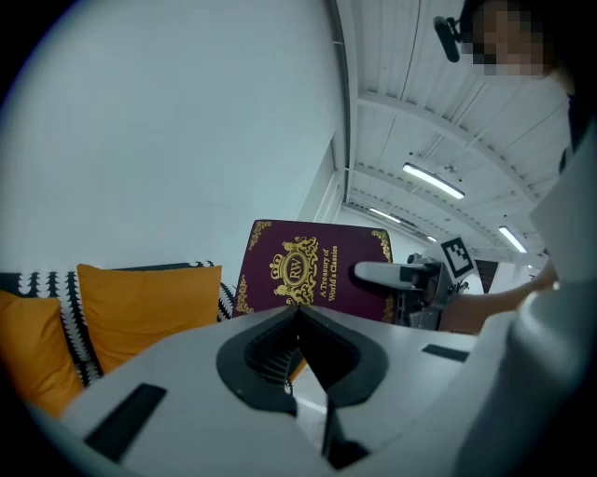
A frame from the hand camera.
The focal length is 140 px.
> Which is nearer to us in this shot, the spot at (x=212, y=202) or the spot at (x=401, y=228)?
The closer one is the spot at (x=212, y=202).
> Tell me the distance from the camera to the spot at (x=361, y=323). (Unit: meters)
It's 0.073 metres away.
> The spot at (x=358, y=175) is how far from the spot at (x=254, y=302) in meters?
Best guess: 4.087 metres.
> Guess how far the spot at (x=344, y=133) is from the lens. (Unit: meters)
Estimated at 1.922 metres.
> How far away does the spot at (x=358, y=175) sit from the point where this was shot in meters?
Close to 3.434 metres.
